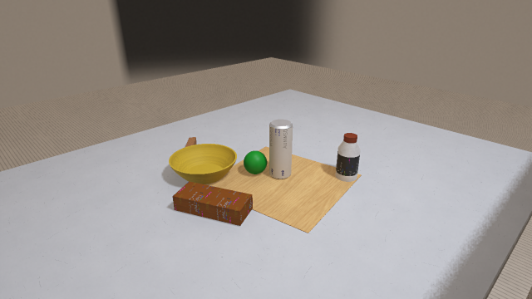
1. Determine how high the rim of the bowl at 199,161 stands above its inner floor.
~4.2 cm
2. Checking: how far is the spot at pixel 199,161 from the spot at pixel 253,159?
~15.7 cm
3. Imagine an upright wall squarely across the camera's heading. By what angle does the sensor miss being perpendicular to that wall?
~64 degrees
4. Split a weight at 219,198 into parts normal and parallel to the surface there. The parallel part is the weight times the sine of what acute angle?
~0 degrees
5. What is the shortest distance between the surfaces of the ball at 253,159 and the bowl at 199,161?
~1.8 cm
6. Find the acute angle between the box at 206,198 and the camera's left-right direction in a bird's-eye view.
~21 degrees
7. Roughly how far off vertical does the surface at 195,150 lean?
~31 degrees
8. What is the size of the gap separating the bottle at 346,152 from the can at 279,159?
~10.6 cm
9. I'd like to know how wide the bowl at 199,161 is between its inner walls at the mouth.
~15.1 cm
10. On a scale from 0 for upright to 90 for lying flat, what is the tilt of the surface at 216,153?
~35 degrees
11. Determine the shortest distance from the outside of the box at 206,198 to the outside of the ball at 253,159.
~11.2 cm
